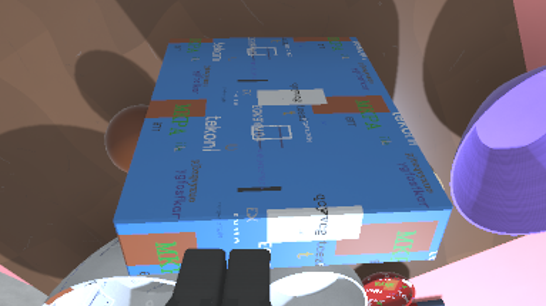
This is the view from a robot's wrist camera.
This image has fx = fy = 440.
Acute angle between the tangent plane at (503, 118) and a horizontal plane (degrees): 0
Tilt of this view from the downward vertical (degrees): 37
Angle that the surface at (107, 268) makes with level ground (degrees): 75
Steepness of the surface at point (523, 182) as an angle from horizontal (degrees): 52
